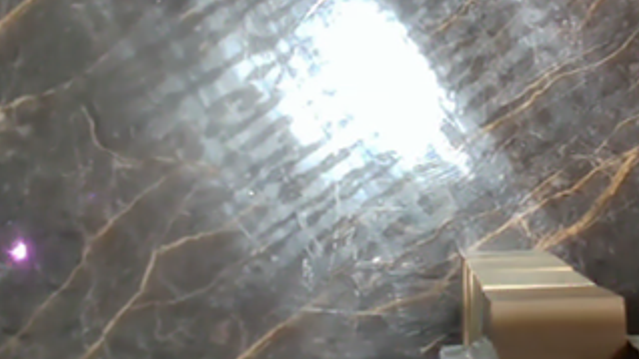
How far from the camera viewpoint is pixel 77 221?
33.3 centimetres

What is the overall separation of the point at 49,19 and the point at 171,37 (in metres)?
0.044

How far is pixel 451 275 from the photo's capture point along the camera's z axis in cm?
31.9

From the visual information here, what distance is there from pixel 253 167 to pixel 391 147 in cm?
5.0

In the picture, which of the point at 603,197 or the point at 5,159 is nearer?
the point at 603,197

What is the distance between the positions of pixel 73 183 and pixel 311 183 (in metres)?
0.085

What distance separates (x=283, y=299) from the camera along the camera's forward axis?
0.325m

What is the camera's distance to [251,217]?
0.327 metres

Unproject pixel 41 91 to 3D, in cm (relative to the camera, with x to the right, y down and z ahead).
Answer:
(-9.9, -3.2, 33.5)

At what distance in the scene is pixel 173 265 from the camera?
1.080ft

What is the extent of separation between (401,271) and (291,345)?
0.154ft

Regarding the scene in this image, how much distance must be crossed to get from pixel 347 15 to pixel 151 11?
70mm

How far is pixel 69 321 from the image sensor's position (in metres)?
0.333

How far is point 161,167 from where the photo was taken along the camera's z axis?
0.330m

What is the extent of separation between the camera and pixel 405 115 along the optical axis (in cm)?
32.2

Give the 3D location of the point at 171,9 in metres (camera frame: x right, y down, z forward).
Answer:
(-0.053, -0.061, 0.330)

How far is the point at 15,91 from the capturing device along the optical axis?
33.6 centimetres

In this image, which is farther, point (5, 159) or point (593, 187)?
point (5, 159)

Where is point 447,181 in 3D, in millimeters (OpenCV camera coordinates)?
(46, 1, 320)
